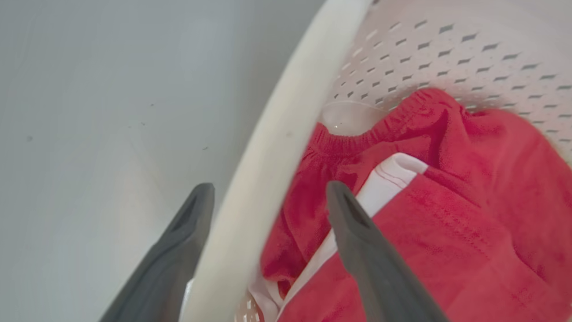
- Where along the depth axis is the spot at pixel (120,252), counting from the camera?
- 0.192 m
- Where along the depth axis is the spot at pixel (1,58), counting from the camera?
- 0.186 m
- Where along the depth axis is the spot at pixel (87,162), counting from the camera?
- 0.193 m
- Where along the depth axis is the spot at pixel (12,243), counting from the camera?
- 0.184 m
